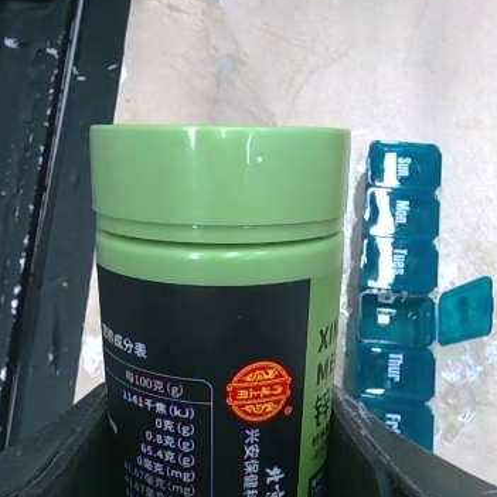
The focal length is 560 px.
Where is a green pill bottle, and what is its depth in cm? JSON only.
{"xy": [220, 217], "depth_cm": 8.8}
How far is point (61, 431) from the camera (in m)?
0.105
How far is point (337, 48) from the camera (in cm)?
35.0
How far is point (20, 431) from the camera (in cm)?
31.3
